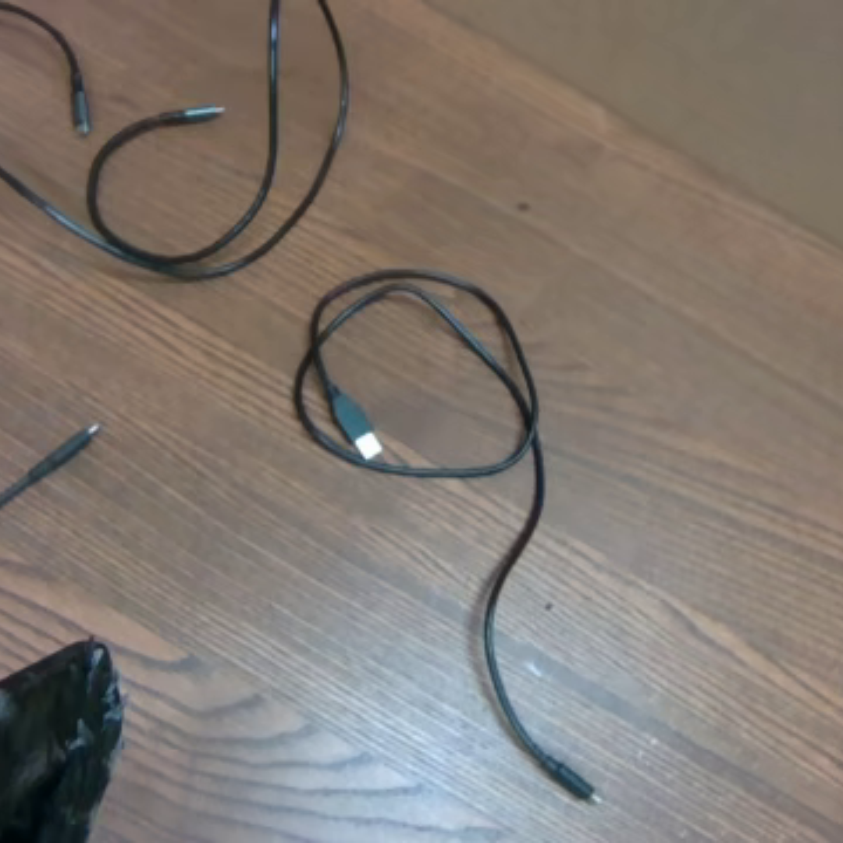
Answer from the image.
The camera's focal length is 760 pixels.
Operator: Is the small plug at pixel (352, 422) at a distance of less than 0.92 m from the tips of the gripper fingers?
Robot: yes
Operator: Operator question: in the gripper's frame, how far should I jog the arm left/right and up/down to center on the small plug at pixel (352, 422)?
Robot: 0.087 m left and 0.128 m down
